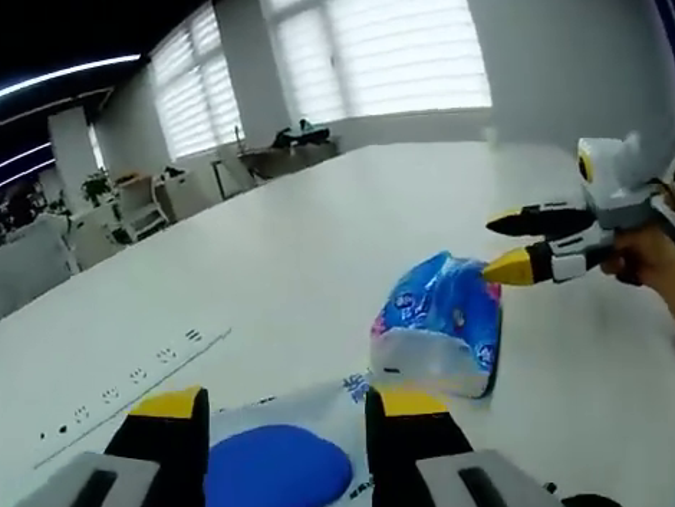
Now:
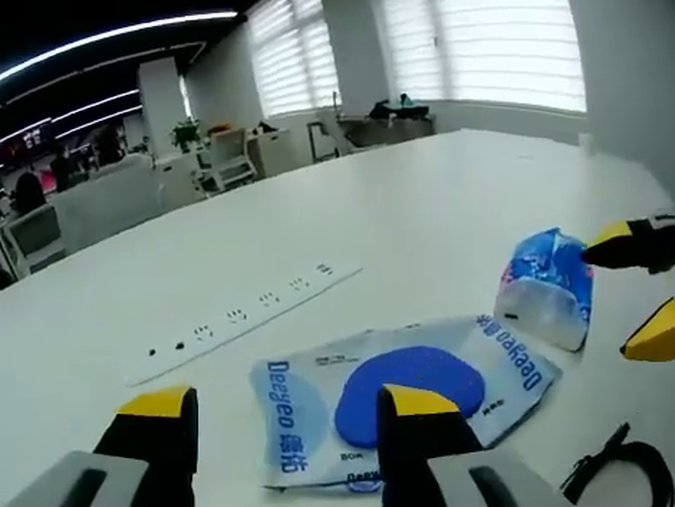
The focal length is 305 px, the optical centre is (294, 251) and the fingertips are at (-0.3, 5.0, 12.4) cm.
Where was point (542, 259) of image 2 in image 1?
[420, 300]
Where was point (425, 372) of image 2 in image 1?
[279, 455]
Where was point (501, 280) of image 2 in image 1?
[372, 333]
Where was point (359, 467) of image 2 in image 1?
out of view
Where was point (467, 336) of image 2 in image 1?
[330, 406]
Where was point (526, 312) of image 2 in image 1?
[408, 364]
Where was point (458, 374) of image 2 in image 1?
[317, 454]
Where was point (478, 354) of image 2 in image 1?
[343, 426]
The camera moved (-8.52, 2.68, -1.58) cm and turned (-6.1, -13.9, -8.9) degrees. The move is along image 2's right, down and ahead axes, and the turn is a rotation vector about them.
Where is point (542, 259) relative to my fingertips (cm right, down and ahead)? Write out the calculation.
Match in image 1: (420, 300)
Lens distortion: too large to triangulate
Depth by eye ≈ 21.0 cm
Right of the camera ≈ 22.7 cm
Down from the camera ≈ 0.7 cm
Offset = (right, down, depth) − fingertips = (22.7, 0.7, 21.0) − (-0.3, 5.0, 12.4) = (23.0, -4.3, 8.6) cm
Would the fingertips close on that exact spot? no
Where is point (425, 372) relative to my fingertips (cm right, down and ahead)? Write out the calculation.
Match in image 1: (279, 455)
Lens distortion: too large to triangulate
Depth by eye ≈ 19.8 cm
Right of the camera ≈ 9.7 cm
Down from the camera ≈ 9.0 cm
Offset = (right, down, depth) − fingertips = (9.7, 9.0, 19.8) − (-0.3, 5.0, 12.4) = (10.0, 4.0, 7.4) cm
Would the fingertips close on that exact spot? no
